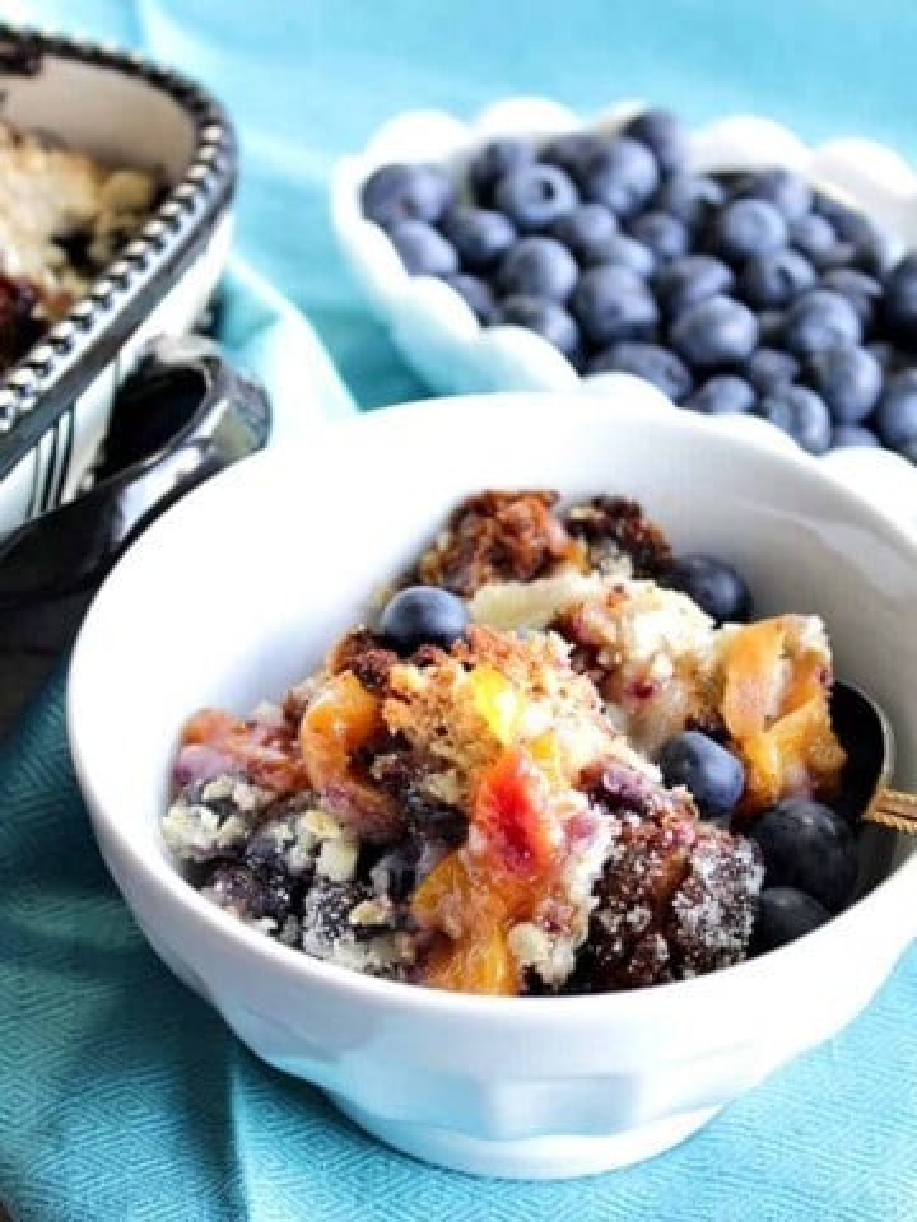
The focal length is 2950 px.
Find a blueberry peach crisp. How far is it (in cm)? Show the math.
Pixel: (531, 770)
Edges: (164, 821), (831, 729)
Apparent size = sqrt((831 - 164)^2 + (821 - 729)^2) = 673 px
Actual size: about 9.2 cm
Distance from the camera = focal length * actual size / apparent size = 2950 * 9.2 / 673 = 40.3 cm
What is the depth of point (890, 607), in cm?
43.4
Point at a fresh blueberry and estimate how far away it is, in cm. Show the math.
Pixel: (808, 849)
Edges: (770, 808), (849, 897)
Apparent size = sqrt((849 - 770)^2 + (897 - 808)^2) = 119 px
Actual size: about 1.6 cm
Distance from the camera = focal length * actual size / apparent size = 2950 * 1.6 / 119 = 39.7 cm
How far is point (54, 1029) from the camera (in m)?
0.432
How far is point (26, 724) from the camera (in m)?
0.482
